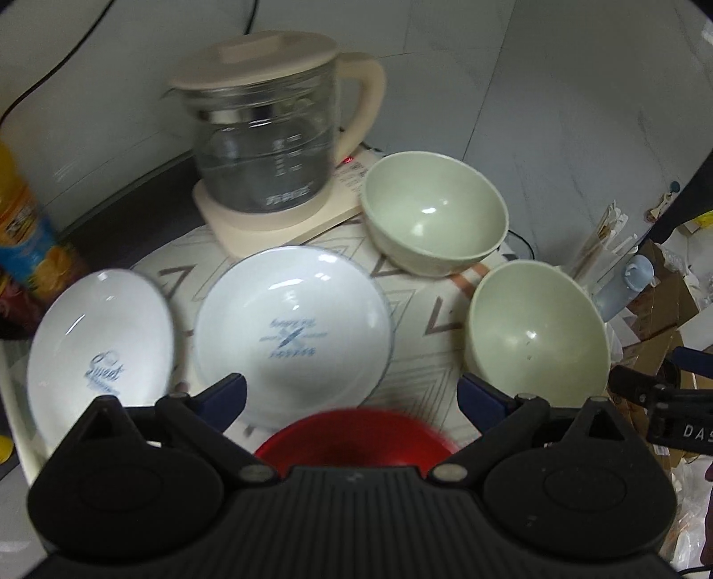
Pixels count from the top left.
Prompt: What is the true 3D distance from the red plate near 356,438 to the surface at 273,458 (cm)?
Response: Close to 5.6 centimeters.

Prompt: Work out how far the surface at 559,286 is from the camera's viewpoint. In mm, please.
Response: The surface at 559,286 sits about 274 millimeters away.

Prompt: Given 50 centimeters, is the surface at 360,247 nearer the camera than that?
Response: Yes.

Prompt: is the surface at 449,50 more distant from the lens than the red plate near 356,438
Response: Yes.

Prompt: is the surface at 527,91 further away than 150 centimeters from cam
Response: No.

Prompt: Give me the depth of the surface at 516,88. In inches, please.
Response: The depth is 26.1 inches.

